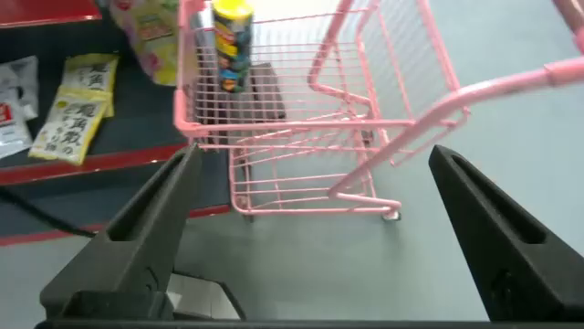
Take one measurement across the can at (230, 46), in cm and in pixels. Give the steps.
Real size ≈ 6.3 cm
Edges: (215, 46), (250, 46)
Size in pixels = 250 − 215 = 35 px
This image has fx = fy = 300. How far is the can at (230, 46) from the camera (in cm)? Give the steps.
Depth = focal length × real size ÷ size in pixels = 300 × 6.3 ÷ 35 = 54.0 cm
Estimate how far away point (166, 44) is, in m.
0.679
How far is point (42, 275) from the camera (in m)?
1.074
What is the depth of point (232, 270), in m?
1.094
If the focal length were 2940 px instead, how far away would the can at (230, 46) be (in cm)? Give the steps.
Depth = focal length × real size ÷ size in pixels = 2940 × 6.3 ÷ 35 = 529.2 cm
